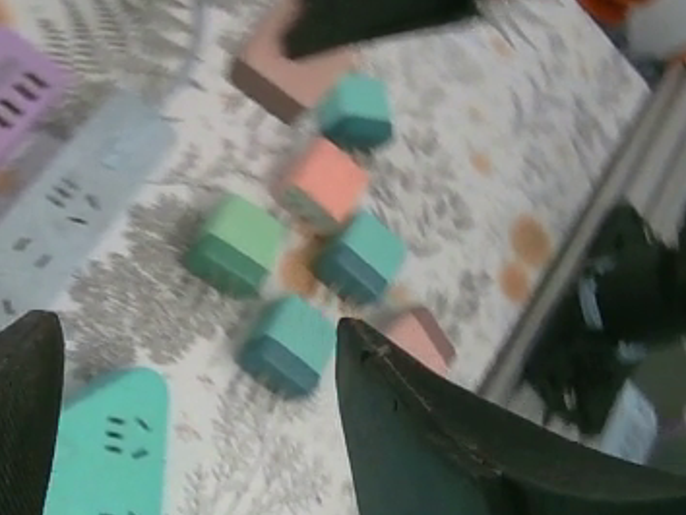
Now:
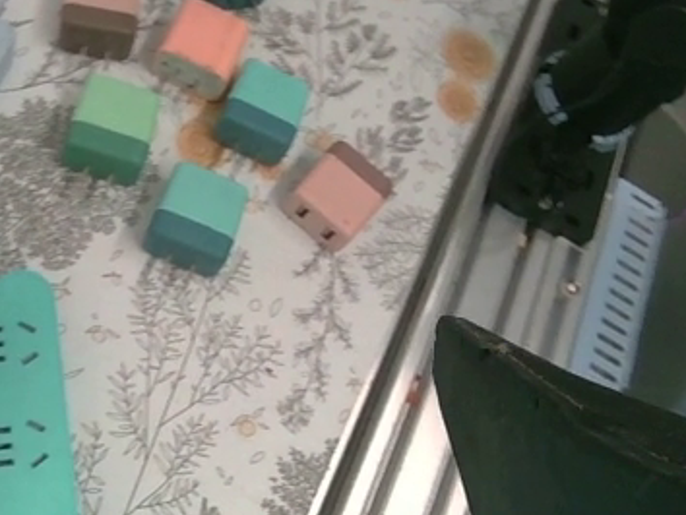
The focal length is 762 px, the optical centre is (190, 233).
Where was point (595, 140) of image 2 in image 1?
[620, 348]
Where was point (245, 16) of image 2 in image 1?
[358, 161]
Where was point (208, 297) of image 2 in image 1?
[281, 419]
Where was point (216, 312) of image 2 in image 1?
[285, 435]
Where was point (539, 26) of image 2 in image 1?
[591, 228]
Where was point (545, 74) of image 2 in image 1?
[592, 280]
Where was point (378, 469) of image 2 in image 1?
out of view
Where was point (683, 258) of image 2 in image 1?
[664, 469]
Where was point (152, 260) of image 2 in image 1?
[241, 373]
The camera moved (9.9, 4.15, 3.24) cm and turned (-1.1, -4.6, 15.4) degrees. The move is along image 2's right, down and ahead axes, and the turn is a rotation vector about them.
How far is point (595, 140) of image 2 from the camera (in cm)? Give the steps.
Match in image 1: (620, 348)
Lens distortion: small
Corrected for the turn = (620, 348) rotated by (1.1, 4.6, -15.4) degrees = (718, 206)
Disparity in x = 718 - 595 = 123 px
Pixels from centre = 718 - 190 = 528 px
Depth = (focal length * move right - pixels from centre * move ahead) / disparity = (762 * 9.9 - 528 * 3.24) / 123 = (7543.8 - 1710.72) / 123 = 5833.08 / 123 = 47.4 cm
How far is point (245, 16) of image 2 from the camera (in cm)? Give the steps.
Match in image 1: (358, 161)
Lens distortion: small
Corrected for the turn = (358, 161) rotated by (1.1, 4.6, -15.4) degrees = (395, 93)
Disparity in x = 395 - 245 = 150 px
Pixels from centre = 395 - 190 = 205 px
Depth = (focal length * move right - pixels from centre * move ahead) / disparity = (762 * 9.9 - 205 * 3.24) / 150 = (7543.8 - 664.2) / 150 = 6879.6 / 150 = 45.9 cm
